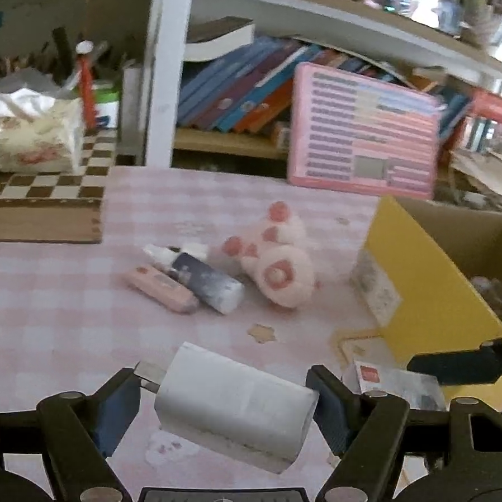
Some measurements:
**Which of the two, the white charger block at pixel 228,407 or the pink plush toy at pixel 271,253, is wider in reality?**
the pink plush toy

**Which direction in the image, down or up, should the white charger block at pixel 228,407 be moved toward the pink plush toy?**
up

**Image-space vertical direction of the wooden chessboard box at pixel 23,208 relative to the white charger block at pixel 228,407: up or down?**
up

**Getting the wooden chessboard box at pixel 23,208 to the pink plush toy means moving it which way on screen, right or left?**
right

